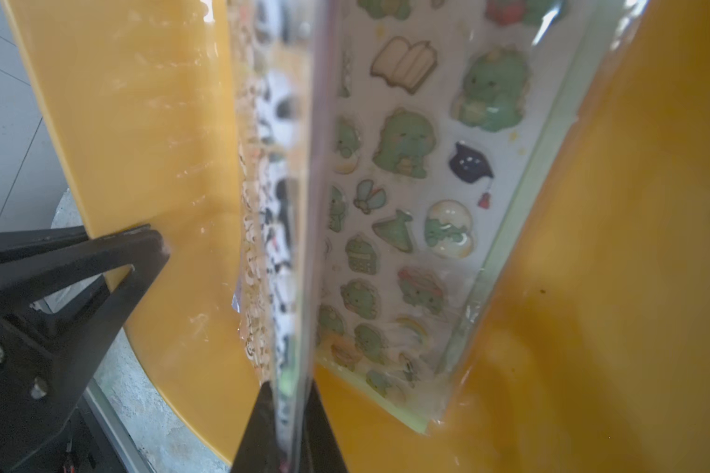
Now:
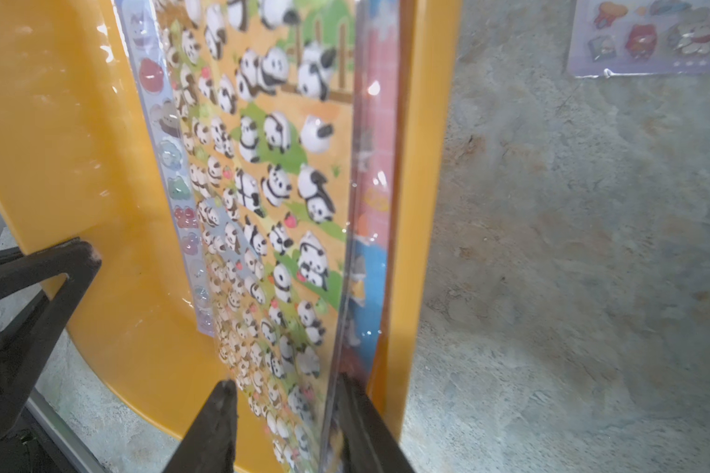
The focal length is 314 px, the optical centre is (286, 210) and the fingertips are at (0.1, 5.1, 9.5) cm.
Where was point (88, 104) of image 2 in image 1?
[176, 69]
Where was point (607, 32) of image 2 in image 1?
out of view
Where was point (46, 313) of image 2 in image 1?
[105, 307]
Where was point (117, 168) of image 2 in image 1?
[196, 148]
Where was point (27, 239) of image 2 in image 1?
[95, 222]
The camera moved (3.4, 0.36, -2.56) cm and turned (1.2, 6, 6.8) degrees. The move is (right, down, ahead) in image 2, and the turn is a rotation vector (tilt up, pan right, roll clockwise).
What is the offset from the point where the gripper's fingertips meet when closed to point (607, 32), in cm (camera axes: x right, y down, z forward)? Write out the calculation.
Same point in image 1: out of view, so can't triangulate
Depth: about 17.8 cm
Right of the camera: about 18.2 cm
Down from the camera: about -9.4 cm
From the fingertips = (right, down, depth) - fingertips = (18.2, -9.4, 17.8) - (0.1, 5.1, 9.5) = (18.1, -14.5, 8.3) cm
If I closed now, would that point be between the fingertips? no
